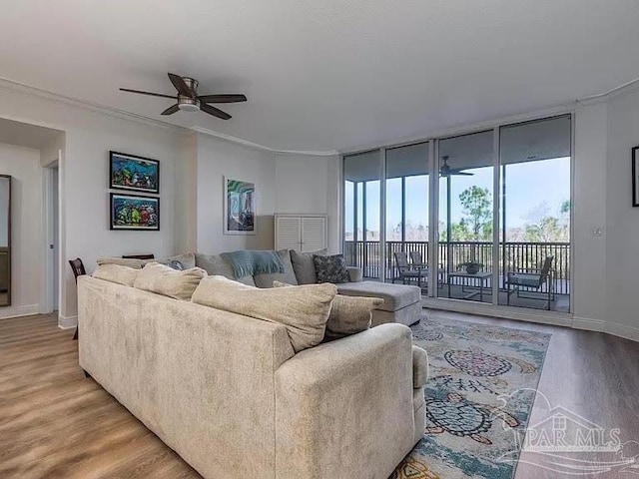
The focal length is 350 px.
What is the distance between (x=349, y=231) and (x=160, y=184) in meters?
3.25

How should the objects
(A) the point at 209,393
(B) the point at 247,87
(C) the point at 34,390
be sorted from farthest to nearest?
1. (B) the point at 247,87
2. (C) the point at 34,390
3. (A) the point at 209,393

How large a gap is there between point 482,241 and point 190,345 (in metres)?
4.53

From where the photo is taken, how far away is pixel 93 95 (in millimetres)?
3805

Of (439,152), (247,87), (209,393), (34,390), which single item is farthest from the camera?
(439,152)

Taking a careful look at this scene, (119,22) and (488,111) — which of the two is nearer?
(119,22)

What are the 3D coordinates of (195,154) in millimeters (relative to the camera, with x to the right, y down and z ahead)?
(-1774, -1218, 4953)

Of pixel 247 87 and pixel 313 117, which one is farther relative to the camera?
pixel 313 117

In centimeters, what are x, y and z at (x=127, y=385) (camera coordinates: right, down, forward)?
(-108, 82, 196)

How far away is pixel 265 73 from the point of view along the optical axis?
3.31m

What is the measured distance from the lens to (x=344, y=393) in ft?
3.82

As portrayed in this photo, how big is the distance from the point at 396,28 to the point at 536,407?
2.76 m

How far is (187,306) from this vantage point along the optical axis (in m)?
1.55

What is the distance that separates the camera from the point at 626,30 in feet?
8.59

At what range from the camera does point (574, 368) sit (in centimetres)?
276

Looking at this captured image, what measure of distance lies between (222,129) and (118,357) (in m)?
3.73

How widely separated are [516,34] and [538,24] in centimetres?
15

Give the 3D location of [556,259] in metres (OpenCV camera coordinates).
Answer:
(3.02, 0.26, 4.41)

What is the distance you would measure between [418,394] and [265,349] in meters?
0.94

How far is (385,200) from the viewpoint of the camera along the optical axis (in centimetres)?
592

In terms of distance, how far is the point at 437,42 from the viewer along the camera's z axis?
2.78 meters

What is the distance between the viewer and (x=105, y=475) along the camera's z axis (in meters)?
1.54

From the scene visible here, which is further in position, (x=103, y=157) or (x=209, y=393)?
(x=103, y=157)
